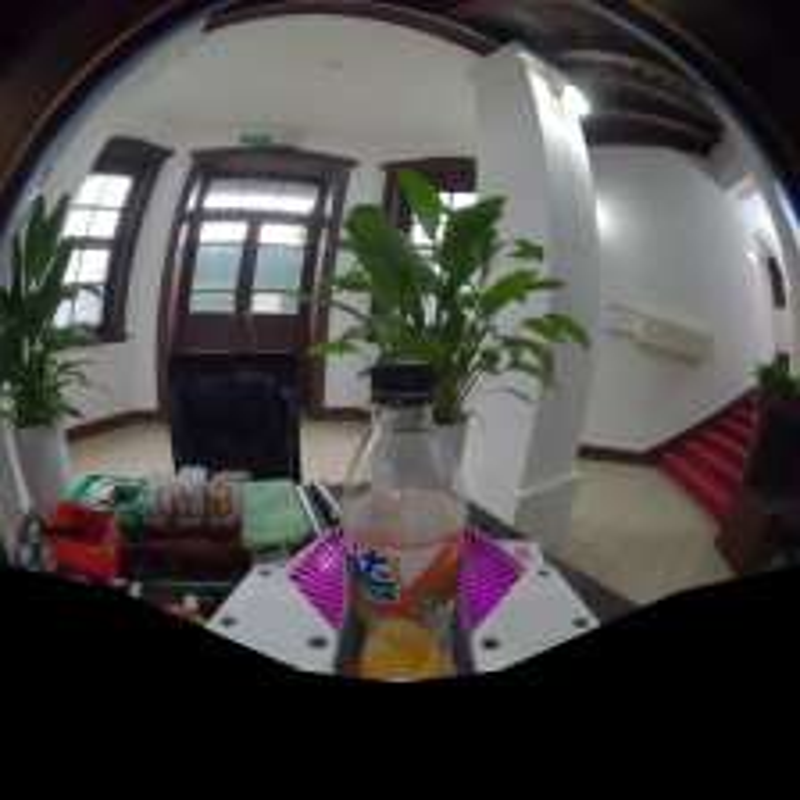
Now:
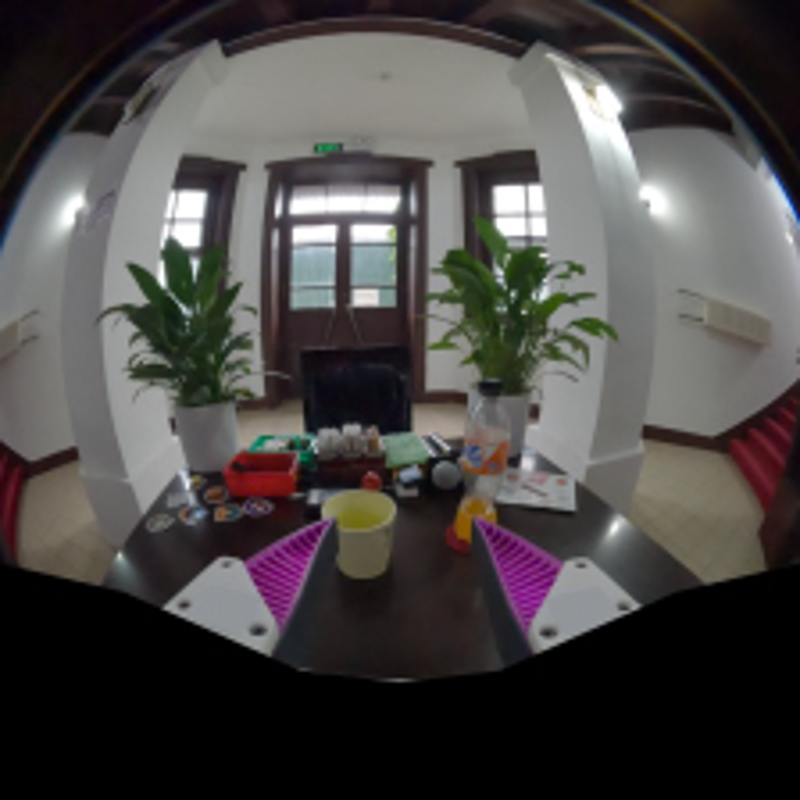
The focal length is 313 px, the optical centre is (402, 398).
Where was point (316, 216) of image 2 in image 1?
[228, 211]
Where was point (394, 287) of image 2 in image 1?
[297, 293]
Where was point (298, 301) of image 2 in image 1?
[197, 304]
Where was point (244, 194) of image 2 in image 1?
[164, 184]
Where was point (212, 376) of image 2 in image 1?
[37, 383]
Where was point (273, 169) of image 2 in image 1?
[195, 158]
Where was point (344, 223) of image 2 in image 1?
[255, 221]
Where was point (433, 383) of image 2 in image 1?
[332, 399]
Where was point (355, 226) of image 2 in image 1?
[265, 226]
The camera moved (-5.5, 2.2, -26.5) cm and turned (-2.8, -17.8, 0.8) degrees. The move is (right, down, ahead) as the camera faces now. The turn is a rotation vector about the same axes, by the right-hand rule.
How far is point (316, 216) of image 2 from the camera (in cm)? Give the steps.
Same point in image 1: (228, 211)
Lens distortion: too large to triangulate
Estimated depth ≈ 329.6 cm
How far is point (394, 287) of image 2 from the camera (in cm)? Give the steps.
Same point in image 1: (297, 293)
Lens distortion: too large to triangulate
Estimated depth ≈ 370.0 cm
